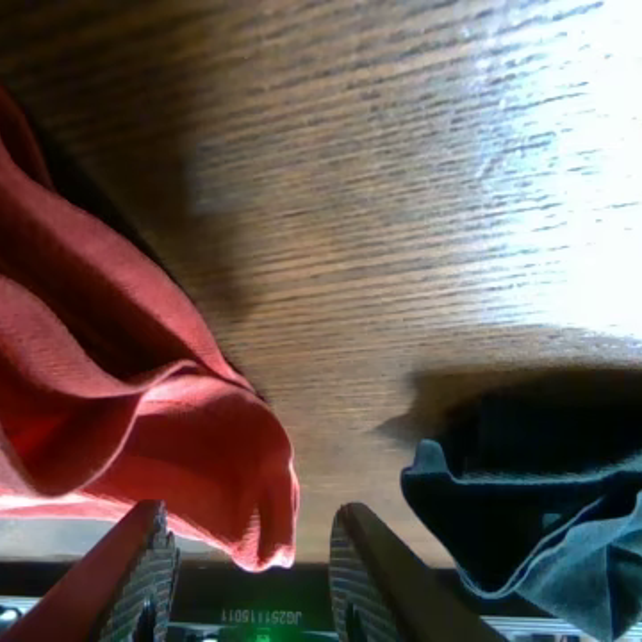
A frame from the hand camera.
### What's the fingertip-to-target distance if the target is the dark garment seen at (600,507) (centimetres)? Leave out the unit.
9.8

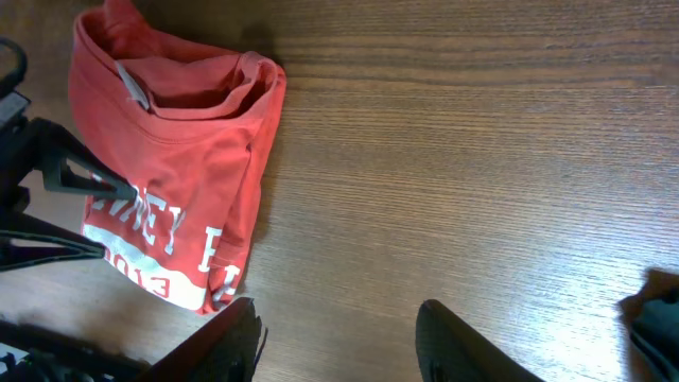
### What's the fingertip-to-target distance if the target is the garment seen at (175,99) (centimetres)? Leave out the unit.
21.7

